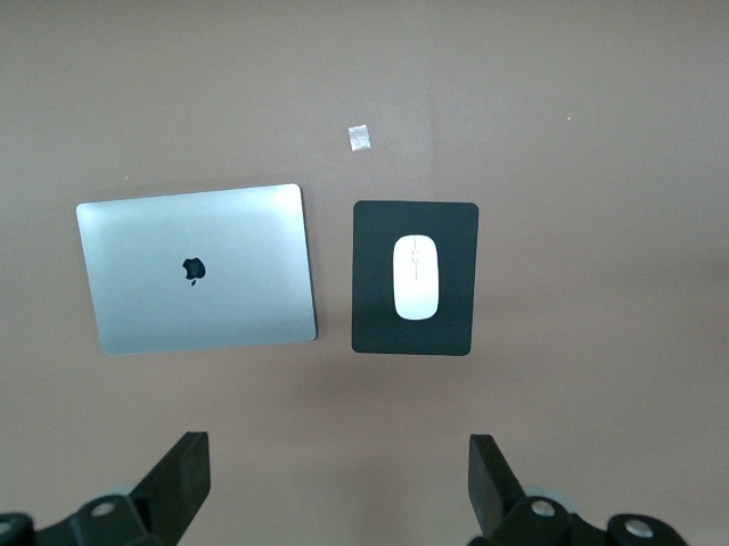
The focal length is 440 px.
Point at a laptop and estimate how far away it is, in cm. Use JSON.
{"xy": [197, 269], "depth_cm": 59.2}
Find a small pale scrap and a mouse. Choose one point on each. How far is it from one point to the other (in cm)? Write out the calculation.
Small pale scrap: at (359, 137), depth ≈ 56.8 cm
Mouse: at (415, 276), depth ≈ 59.3 cm
Gap in the image plane ≈ 19.5 cm
Depth gap = 59.3 - 56.8 = 2.5 cm
Straight-line distance = √(gap in the image plane² + depth gap²) = √(19.5² + 2.5²) = 19.7 cm
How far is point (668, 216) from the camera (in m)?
0.570
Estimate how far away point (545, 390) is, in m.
0.614
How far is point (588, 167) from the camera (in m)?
0.564
